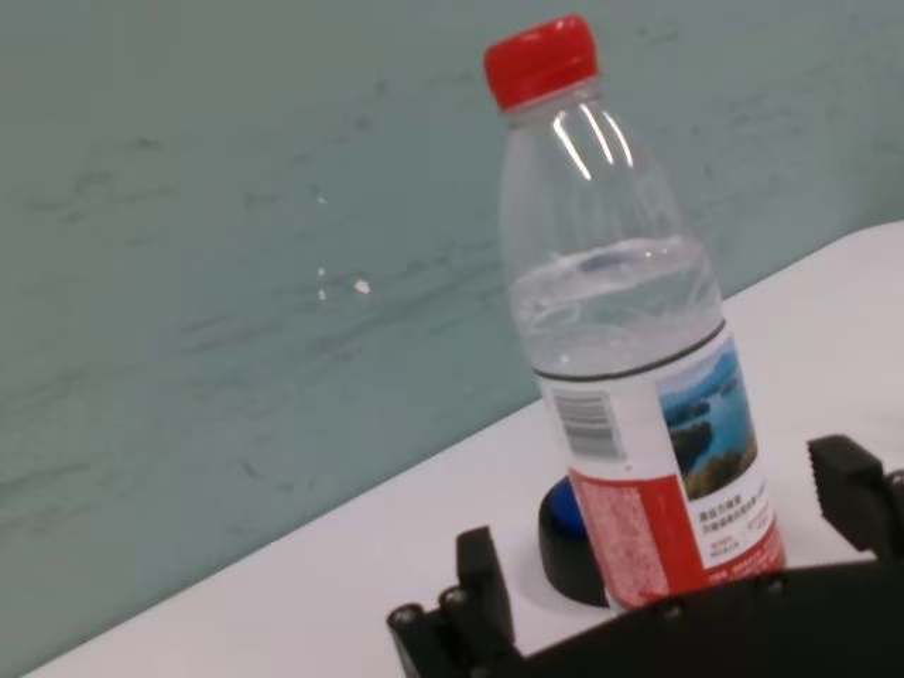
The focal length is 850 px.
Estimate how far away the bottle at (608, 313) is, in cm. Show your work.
Actual size: about 6.2 cm
Edge pixels: (523, 343), (714, 278)
Apparent size = sqrt((714 - 523)^2 + (343 - 278)^2) = 202 px
Distance = focal length * actual size / apparent size = 850 * 6.2 / 202 = 26.1 cm
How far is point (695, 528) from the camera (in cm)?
26.9
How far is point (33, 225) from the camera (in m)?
0.442
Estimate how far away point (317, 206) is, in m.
0.513
